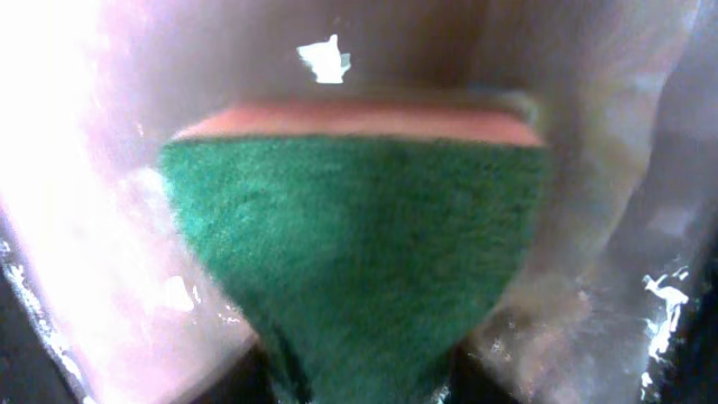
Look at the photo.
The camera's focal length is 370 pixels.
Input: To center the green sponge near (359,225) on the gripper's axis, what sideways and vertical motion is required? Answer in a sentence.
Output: The horizontal and vertical correction to target the green sponge near (359,225) is 0.00 m to the right and 0.04 m up.
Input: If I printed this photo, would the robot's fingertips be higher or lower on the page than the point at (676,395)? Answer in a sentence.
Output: In the photo, the robot's fingertips appear higher than the point at (676,395).
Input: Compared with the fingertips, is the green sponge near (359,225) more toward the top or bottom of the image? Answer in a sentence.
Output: The green sponge near (359,225) is nearer the top of the image than the fingertips.
